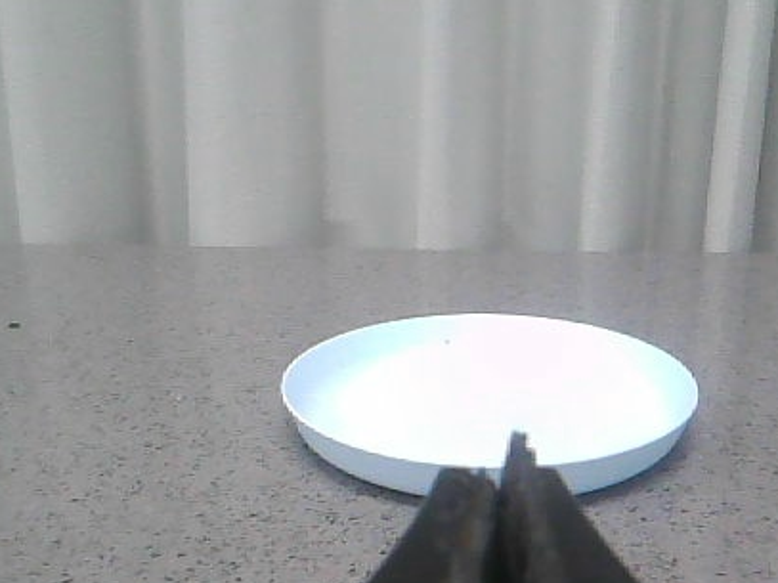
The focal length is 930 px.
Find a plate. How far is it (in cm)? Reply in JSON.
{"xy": [488, 398], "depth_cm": 45.2}
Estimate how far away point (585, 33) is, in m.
0.726
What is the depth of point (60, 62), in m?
0.707
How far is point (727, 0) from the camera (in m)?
0.726
